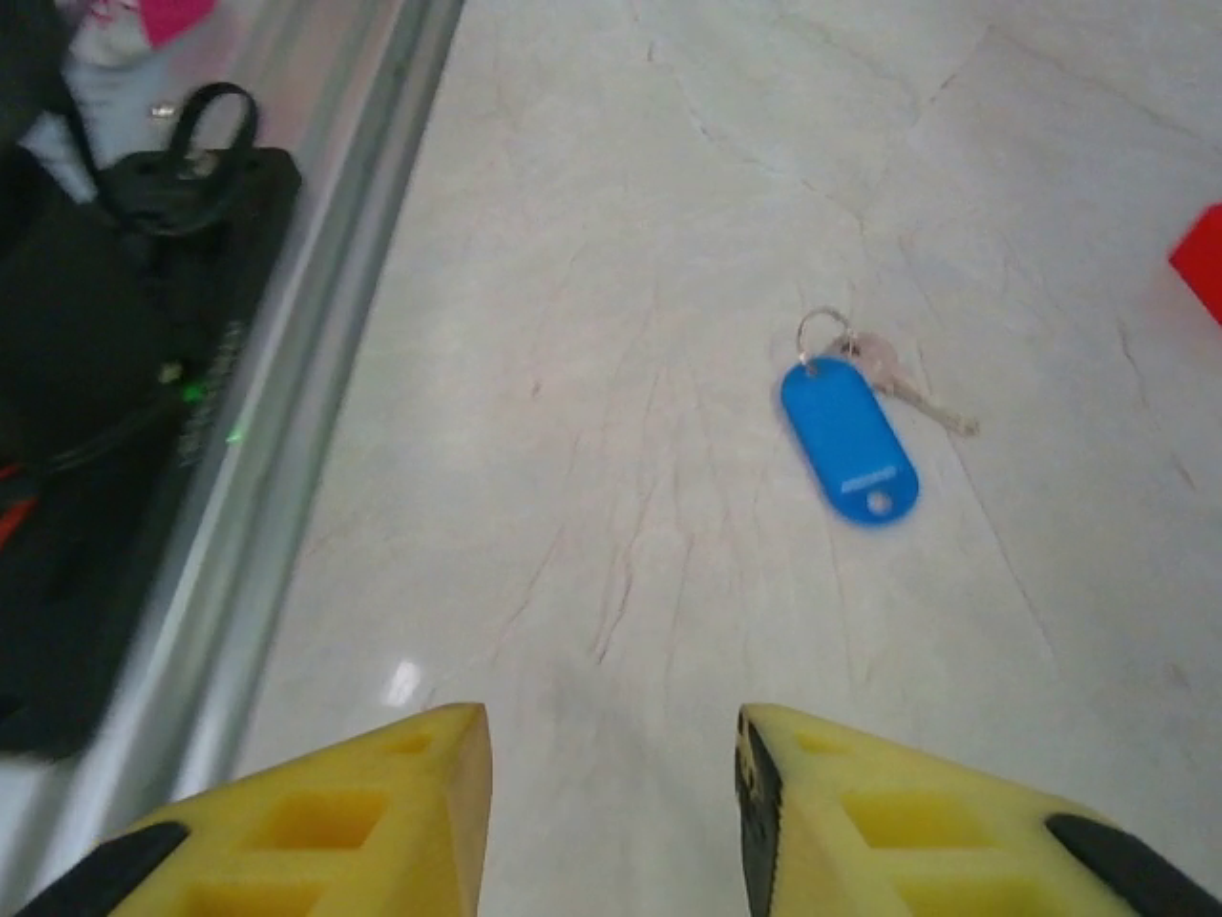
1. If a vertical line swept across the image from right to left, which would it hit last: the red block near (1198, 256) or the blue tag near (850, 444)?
the blue tag
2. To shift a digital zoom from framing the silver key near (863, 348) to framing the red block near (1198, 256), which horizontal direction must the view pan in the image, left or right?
right
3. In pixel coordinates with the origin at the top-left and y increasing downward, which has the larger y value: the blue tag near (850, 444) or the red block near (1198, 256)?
the blue tag
